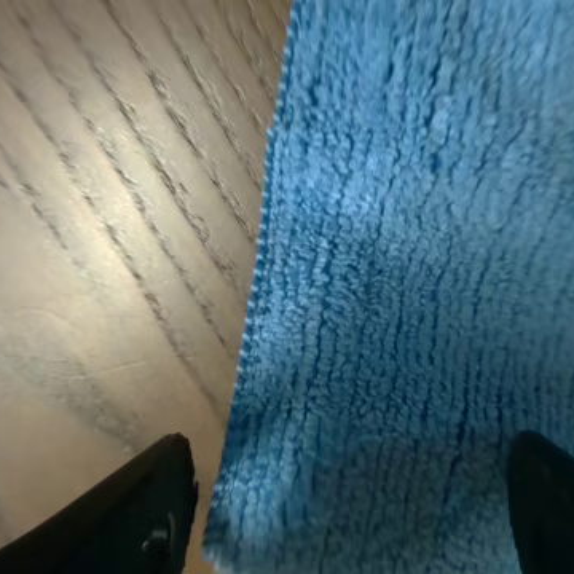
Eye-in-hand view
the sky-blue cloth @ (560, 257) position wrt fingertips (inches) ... right 1.5, up 1.5 and forward 0.5
